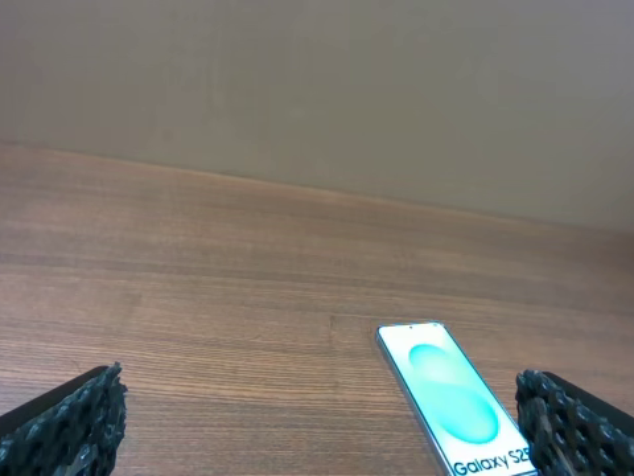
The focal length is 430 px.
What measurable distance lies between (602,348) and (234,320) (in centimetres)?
36.6

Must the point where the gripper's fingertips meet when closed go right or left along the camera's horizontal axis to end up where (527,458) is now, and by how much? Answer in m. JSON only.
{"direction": "right", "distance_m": 0.141}

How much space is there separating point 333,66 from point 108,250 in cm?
34.9

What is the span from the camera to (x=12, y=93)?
54.8 centimetres

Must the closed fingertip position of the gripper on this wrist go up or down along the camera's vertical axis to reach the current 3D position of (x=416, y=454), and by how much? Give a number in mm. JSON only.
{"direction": "down", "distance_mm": 110}

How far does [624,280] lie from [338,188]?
0.413 meters

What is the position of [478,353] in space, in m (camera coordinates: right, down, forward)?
(0.146, 0.104, 0.380)

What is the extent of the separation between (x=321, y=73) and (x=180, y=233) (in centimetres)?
27.5

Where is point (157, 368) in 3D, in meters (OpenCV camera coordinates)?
(-0.113, 0.092, 0.306)

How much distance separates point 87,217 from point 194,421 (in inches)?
11.02

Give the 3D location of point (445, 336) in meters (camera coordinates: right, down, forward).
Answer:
(0.116, 0.088, 0.380)

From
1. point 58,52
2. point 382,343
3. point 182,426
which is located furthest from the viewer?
point 58,52

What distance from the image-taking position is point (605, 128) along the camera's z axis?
61.6cm

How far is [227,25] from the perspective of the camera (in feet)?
1.712

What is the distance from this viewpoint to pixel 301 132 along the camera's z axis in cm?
59.5

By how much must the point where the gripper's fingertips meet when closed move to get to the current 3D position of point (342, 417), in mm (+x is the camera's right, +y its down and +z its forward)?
(16, 91, 202)

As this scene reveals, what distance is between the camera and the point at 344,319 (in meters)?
0.388

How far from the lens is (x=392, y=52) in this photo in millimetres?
547

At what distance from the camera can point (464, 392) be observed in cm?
32.5

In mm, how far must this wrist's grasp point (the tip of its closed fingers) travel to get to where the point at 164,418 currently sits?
218

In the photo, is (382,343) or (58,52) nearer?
(382,343)

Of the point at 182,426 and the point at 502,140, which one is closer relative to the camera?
the point at 182,426

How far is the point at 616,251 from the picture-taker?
2.105 ft

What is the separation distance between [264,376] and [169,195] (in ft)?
0.981

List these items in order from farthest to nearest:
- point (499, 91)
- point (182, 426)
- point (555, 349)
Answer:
point (499, 91)
point (555, 349)
point (182, 426)

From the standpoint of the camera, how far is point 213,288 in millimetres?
392

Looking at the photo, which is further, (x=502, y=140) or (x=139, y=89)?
(x=502, y=140)
